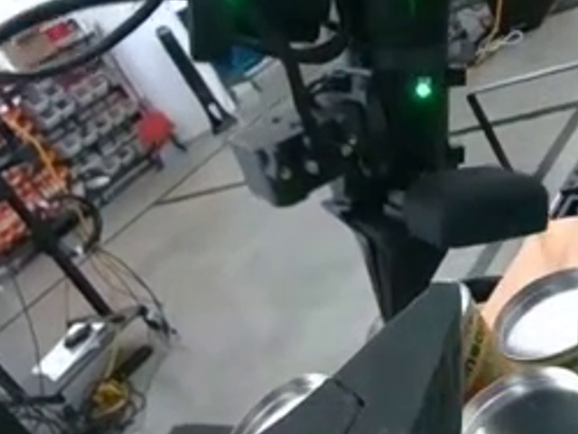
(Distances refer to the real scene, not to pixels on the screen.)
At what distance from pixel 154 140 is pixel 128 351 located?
8.796 feet

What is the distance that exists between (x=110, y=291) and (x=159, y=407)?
115.6 cm

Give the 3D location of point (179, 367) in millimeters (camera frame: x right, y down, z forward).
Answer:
(-397, 579, 3088)

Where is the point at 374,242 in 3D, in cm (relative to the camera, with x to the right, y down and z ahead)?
(4.7, 1.3, 40.0)

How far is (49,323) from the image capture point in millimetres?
3988

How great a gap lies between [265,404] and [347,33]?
0.218m

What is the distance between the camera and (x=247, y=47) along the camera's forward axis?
1.176 feet

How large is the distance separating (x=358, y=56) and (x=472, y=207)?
0.101 m

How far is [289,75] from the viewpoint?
1.174 ft

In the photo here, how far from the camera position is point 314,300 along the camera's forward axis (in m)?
2.889

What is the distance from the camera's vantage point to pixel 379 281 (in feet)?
1.343

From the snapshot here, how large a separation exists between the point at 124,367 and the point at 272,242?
83.8 cm

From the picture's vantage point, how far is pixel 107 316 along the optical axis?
3.606m

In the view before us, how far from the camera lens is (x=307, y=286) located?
3026 millimetres

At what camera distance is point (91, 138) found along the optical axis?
5654 millimetres

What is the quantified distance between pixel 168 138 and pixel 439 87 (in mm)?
5592

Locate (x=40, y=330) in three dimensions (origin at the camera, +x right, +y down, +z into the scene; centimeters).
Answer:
(-115.2, 54.0, 397.3)

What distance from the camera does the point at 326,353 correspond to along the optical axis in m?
2.518
